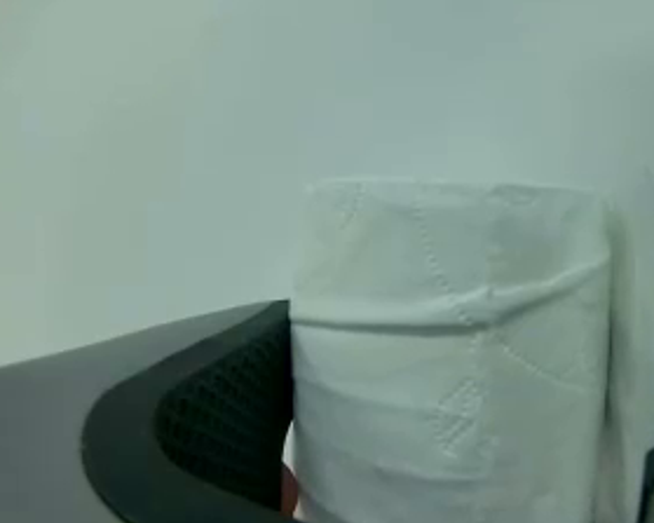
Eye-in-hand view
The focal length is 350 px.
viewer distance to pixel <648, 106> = 11.4 cm
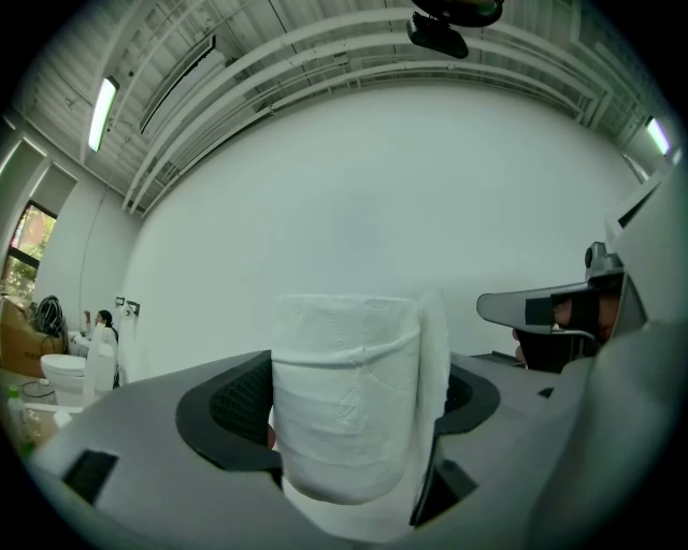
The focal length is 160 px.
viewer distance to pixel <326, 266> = 37.7 cm
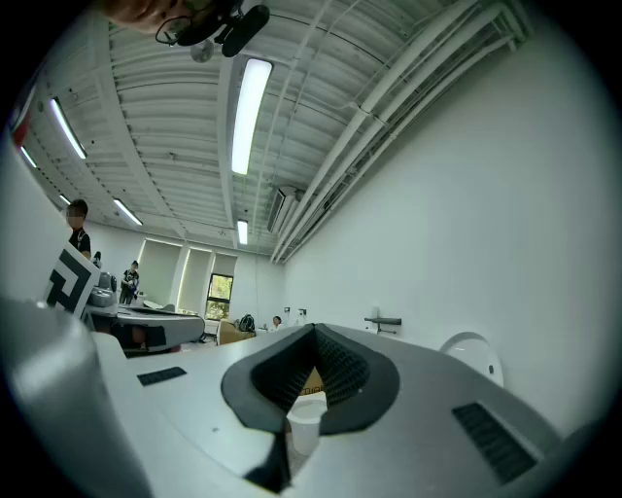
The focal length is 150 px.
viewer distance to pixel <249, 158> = 147.3 cm
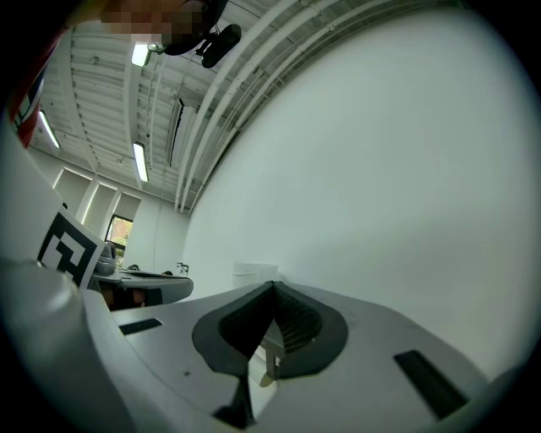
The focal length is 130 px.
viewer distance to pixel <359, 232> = 18.4 cm
